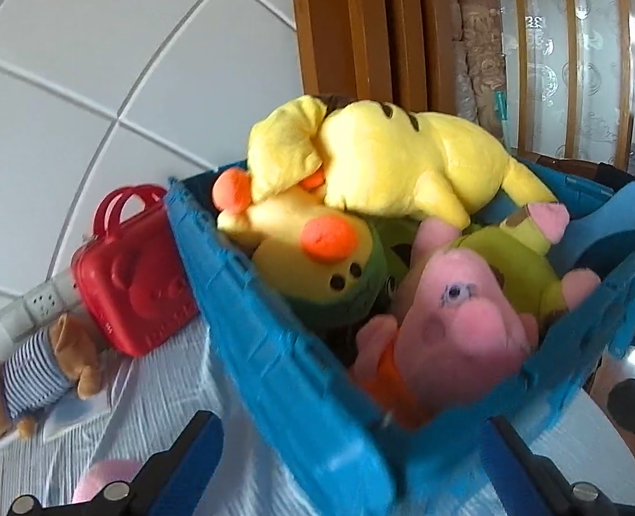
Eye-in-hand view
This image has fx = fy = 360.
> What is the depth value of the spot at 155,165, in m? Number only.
0.736
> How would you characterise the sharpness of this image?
Somewhat soft, with limited fine detail.
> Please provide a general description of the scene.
Several plush toys, mainly yellow, pink and green, are piled in a blue container on a light-coloured cloth surface. A red case with handles and a small brown plush in a striped top are to the left, beside a tiled wall. Wooden slats are visible in the background, and dark gripper fingers appear at the lower edge.
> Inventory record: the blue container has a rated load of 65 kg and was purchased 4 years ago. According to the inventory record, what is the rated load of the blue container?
The rated load of the blue container is 65 kg.
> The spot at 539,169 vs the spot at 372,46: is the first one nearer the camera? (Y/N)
Y
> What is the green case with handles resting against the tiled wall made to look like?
The case with handles is red rather than green, and it has a raised cartoon-like character shape on its front.
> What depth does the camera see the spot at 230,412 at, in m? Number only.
0.503
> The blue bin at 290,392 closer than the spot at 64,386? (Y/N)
Y
